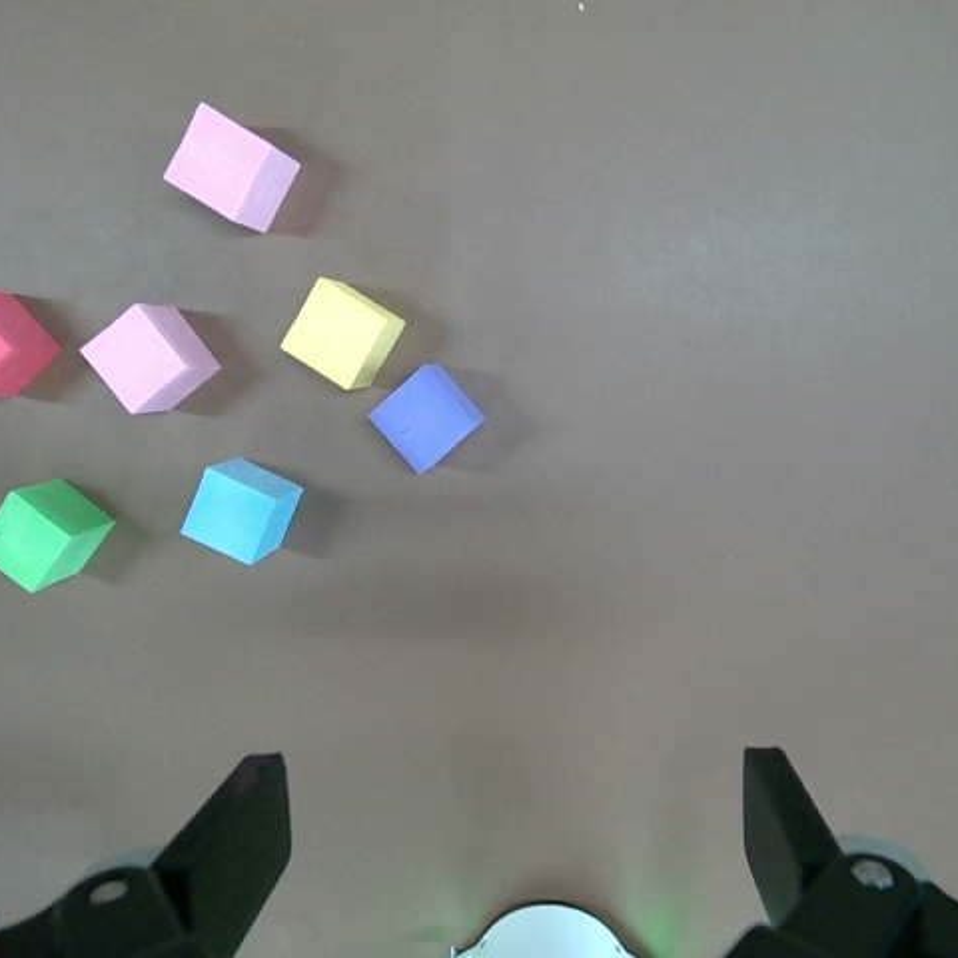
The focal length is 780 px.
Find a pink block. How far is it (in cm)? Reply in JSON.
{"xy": [228, 168], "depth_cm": 56.1}
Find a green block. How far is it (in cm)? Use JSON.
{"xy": [46, 529], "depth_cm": 60.7}
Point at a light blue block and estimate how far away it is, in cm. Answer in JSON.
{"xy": [240, 513], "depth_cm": 60.4}
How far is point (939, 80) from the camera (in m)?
0.590
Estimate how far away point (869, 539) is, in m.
0.650
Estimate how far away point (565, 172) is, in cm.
61.0
